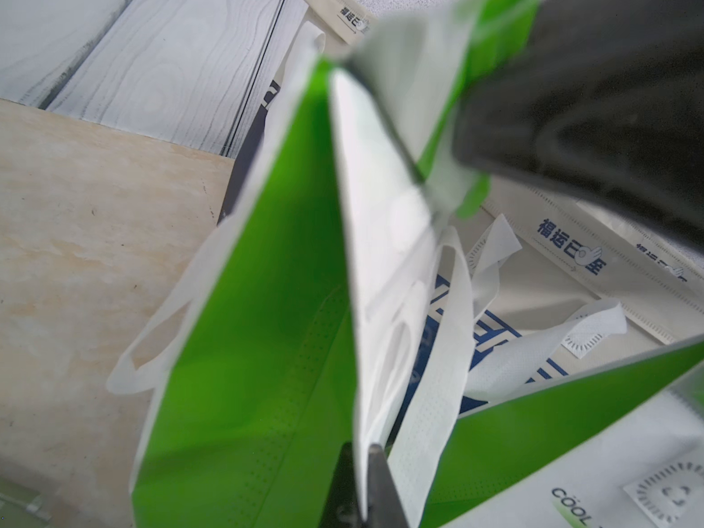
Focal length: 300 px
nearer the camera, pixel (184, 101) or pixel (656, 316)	pixel (656, 316)
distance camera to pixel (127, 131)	436 mm
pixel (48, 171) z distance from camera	320 mm
